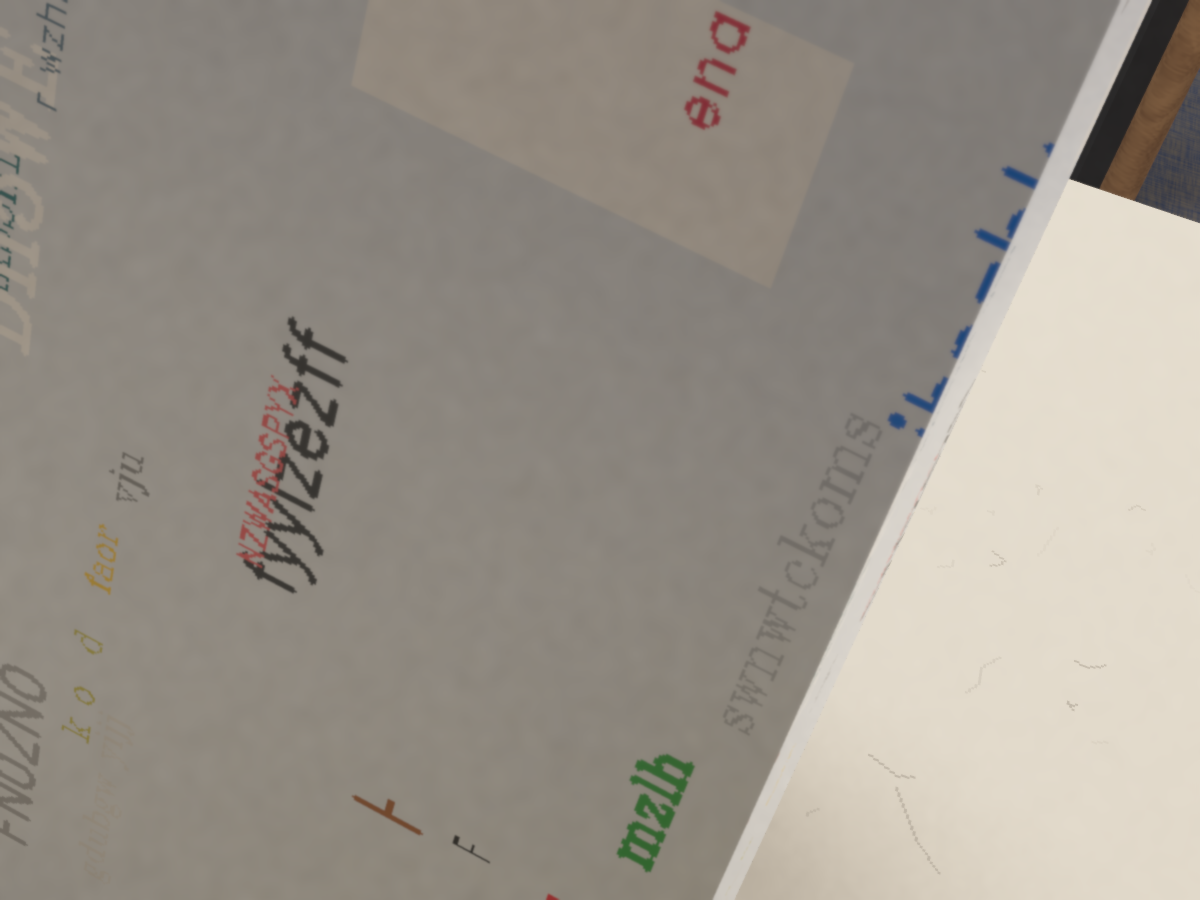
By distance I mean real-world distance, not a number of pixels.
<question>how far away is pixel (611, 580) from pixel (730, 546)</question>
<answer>Approximately 18 mm.</answer>
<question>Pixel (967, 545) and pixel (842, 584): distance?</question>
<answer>That's roughly 262 mm.</answer>
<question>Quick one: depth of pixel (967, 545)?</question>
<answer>It's about 521 mm away.</answer>
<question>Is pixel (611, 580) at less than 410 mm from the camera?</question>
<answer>yes</answer>
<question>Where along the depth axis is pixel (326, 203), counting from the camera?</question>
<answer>Depth: 265 mm.</answer>
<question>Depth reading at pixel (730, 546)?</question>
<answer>Around 268 mm.</answer>
